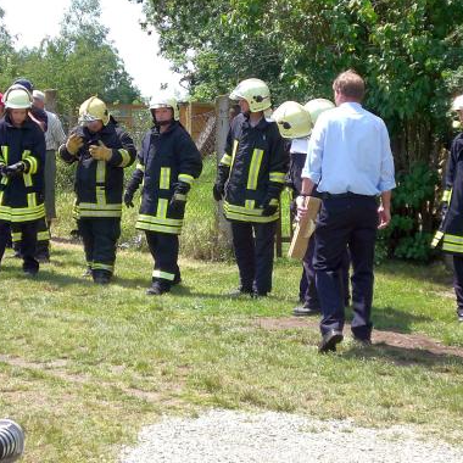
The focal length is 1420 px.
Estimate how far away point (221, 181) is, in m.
11.685
